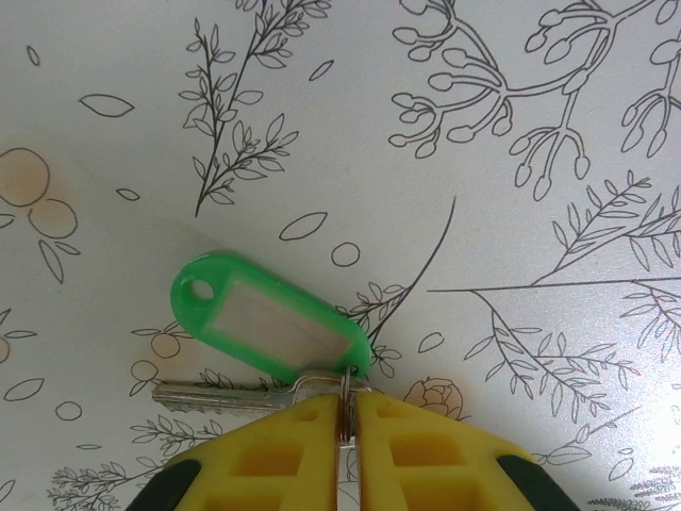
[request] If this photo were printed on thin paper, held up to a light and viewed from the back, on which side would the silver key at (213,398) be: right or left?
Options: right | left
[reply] right
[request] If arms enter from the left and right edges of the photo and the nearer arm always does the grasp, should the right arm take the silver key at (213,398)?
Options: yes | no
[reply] no
